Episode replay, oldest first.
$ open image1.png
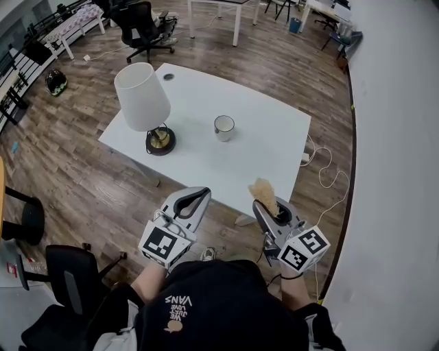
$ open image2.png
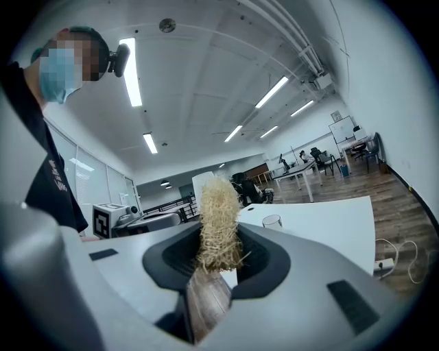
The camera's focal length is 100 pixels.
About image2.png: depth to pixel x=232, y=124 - 4.69 m
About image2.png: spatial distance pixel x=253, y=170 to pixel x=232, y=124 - 2.94 m
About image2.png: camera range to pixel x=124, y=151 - 3.45 m
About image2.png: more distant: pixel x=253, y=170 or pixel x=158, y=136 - pixel x=253, y=170
